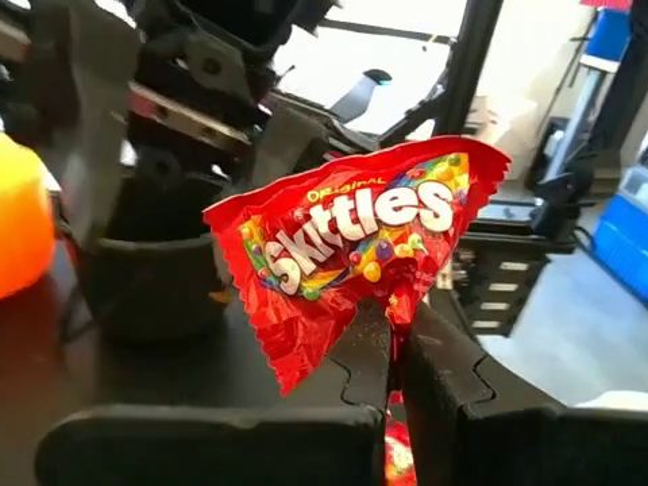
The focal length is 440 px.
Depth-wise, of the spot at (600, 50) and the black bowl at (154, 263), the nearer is the black bowl at (154, 263).
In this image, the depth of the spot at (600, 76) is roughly two hundred thirty centimetres.
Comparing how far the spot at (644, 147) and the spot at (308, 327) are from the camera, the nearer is the spot at (308, 327).
